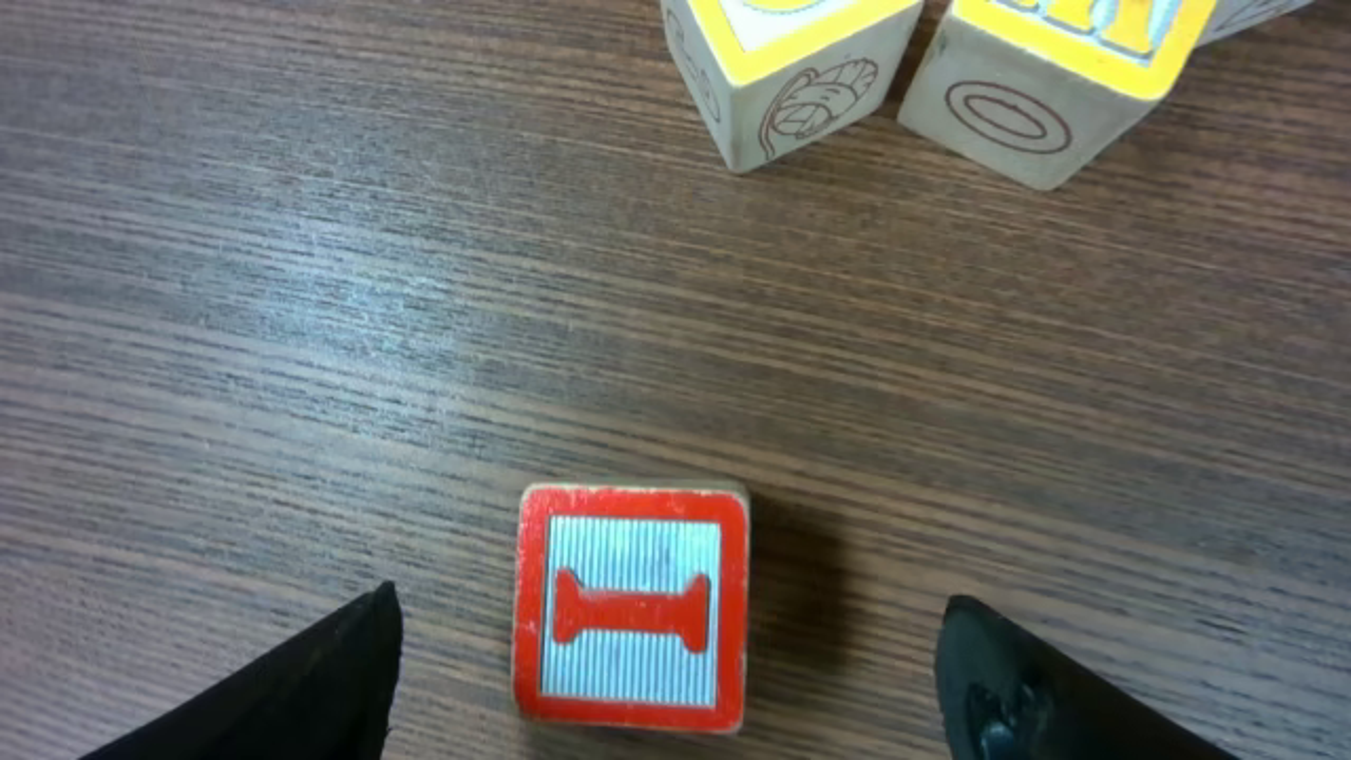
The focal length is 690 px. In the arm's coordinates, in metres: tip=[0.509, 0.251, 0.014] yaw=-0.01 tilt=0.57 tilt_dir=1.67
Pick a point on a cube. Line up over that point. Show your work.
Cube: at (630, 549)
Where the gripper would land: (667, 629)
Offset right in the image ≈ -0.004 m
Offset up in the image ≈ 0.012 m
Image right, in the arm's axes = (cos(yaw), sin(yaw)) = (cos(-0.01), sin(-0.01)) = (1.000, -0.010)
Image up, in the arm's axes = (-sin(yaw), cos(yaw)) = (0.010, 1.000)
Move = offset right × image right + offset up × image up = -0.004 × (1.000, -0.010) + 0.012 × (0.010, 1.000) = (-0.004, 0.012) m
Goal = tip + move = (0.509, 0.251) + (-0.004, 0.012) = (0.505, 0.263) m
Length of the move = √((-0.004)² + 0.012²) = 0.013 m
Lined up already (within 0.02 m)? 0.013 < 0.02, so yes
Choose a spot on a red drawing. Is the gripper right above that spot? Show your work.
Red drawing: at (997, 112)
Where the gripper would land: (667, 629)
Offset right in the image ≈ 0.049 m
Offset up in the image ≈ 0.075 m
Image right, in the arm's axes = (cos(yaw), sin(yaw)) = (cos(-0.01), sin(-0.01)) = (1.000, -0.010)
Image up, in the arm's axes = (-sin(yaw), cos(yaw)) = (0.010, 1.000)
Move = offset right × image right + offset up × image up = 0.049 × (1.000, -0.010) + 0.075 × (0.010, 1.000) = (0.050, 0.075) m
Goal = tip + move = (0.509, 0.251) + (0.050, 0.075) = (0.559, 0.326) m
Length of the move = √(0.050² + 0.075²) = 0.090 m
Lined up (within 0.02 m)? 0.090 ≥ 0.02, so no
